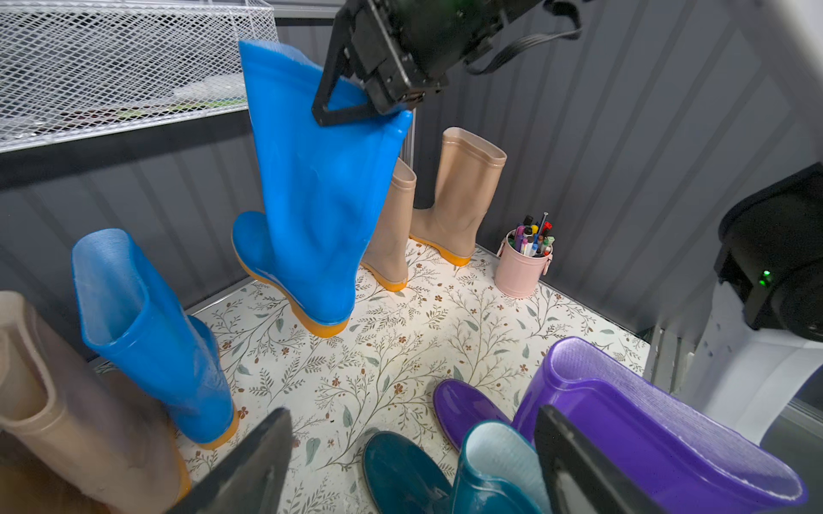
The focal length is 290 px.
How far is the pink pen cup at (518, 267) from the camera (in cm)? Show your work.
Physical span ≈ 8.7 cm
Endpoints: (499, 262), (540, 274)
Span in pixels = √((540 - 499)² + (274 - 262)²) = 43 px
Distance from the camera = focal length × physical span / span in pixels = 290 × 8.7 / 43 = 58.7 cm
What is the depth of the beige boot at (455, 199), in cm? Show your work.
Physical span ≈ 26.5 cm
Endpoints: (437, 248), (479, 137)
Span in pixels = √((479 - 437)² + (248 - 137)²) = 119 px
Distance from the camera = focal length × physical span / span in pixels = 290 × 26.5 / 119 = 64.6 cm
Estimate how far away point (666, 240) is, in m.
0.539
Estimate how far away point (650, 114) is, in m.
0.477
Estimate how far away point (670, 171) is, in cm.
49.3
